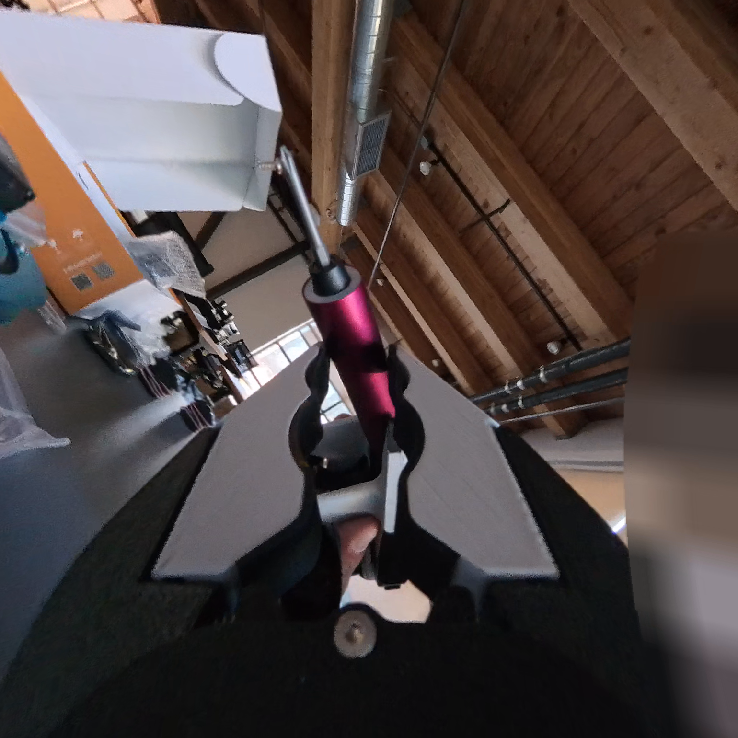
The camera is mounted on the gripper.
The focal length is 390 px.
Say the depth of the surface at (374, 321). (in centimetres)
Roughly 13.6 cm.

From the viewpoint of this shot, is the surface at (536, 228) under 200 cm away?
No.

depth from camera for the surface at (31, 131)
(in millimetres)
Roughly 387 mm.

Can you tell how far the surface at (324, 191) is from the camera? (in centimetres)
Roughly 491.0 cm.

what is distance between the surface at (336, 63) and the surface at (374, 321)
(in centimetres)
Roughly 414.6 cm.

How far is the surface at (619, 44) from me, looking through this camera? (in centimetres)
Roughly 194.6 cm.

